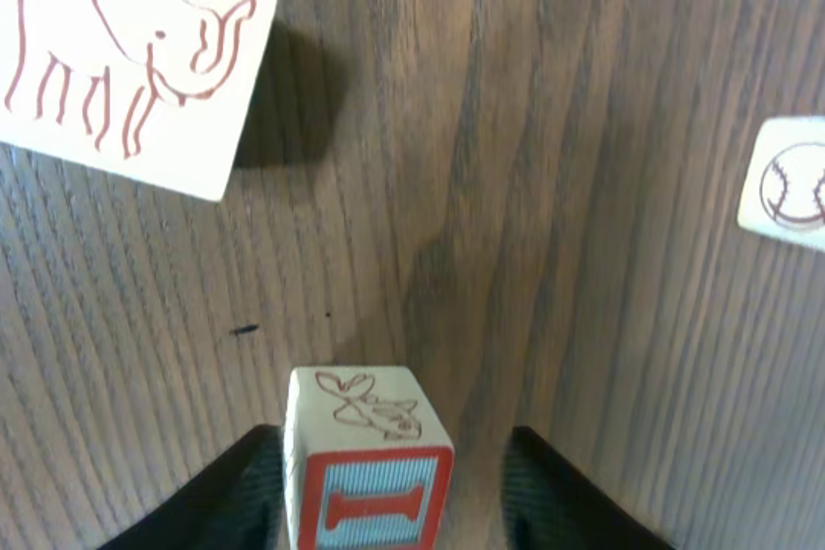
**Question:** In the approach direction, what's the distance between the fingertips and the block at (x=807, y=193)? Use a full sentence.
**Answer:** Ignoring sideways offset, the block at (x=807, y=193) is ahead of the fingertips along the gripper's pointing direction by 4.4 cm.

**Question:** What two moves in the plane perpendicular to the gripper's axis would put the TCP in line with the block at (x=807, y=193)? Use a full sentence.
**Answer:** The alignment correction needed for the block at (x=807, y=193) in the gripper's own frame is 10.1 cm right and 3.8 cm up.

